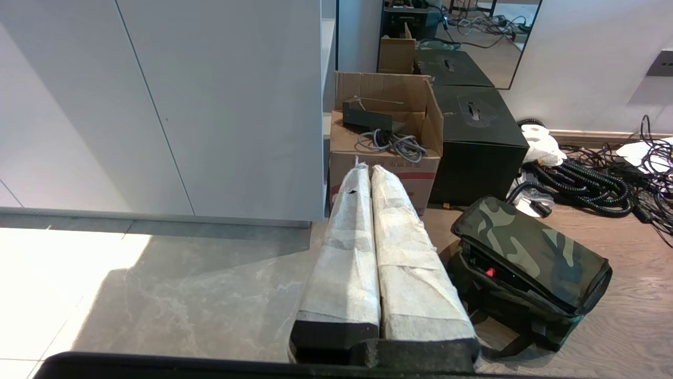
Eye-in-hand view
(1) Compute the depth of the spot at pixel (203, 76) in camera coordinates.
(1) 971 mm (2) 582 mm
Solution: (2)
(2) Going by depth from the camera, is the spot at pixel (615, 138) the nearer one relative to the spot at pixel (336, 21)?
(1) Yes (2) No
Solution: (2)
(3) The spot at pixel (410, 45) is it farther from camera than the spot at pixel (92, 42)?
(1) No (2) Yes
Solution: (2)
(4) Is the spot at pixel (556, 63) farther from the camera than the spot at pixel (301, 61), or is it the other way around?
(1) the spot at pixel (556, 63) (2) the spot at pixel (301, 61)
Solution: (1)
